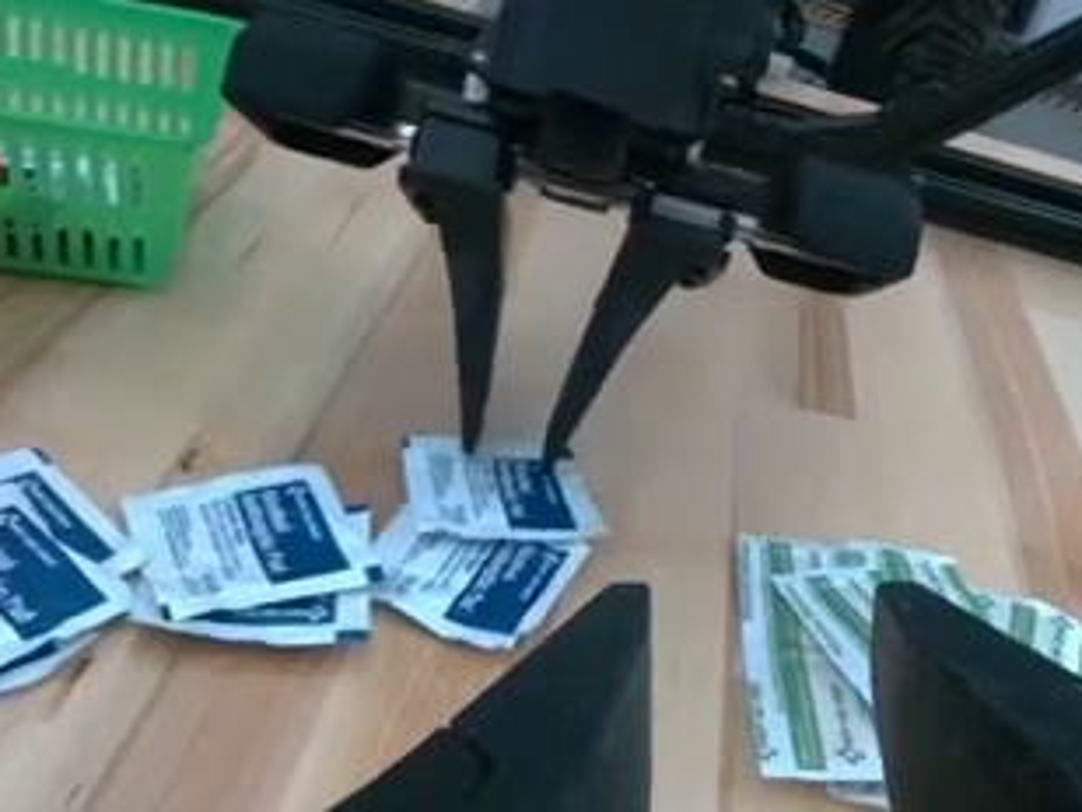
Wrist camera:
The small white packet at <484, 498> lies at a distance from the green basket at <47, 71> of about 24 centimetres.
